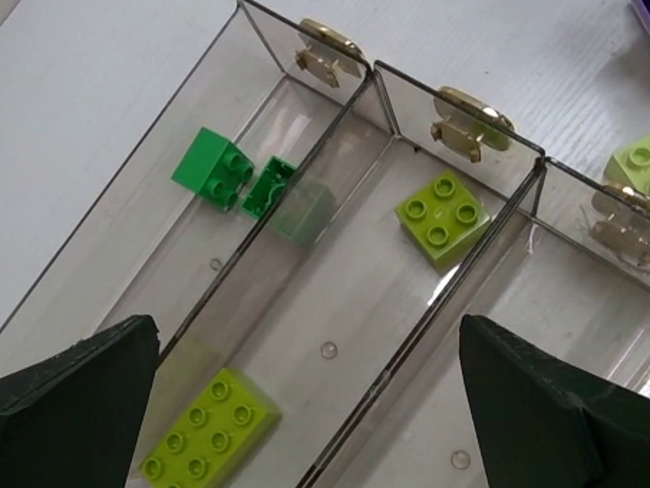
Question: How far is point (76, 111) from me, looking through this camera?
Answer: Looks like 36 centimetres.

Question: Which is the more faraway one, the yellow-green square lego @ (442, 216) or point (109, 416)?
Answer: It's the yellow-green square lego @ (442, 216).

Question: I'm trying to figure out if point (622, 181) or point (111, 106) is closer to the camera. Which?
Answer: Point (622, 181) is nearer the lens.

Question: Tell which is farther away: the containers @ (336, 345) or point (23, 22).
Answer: Farther: point (23, 22)

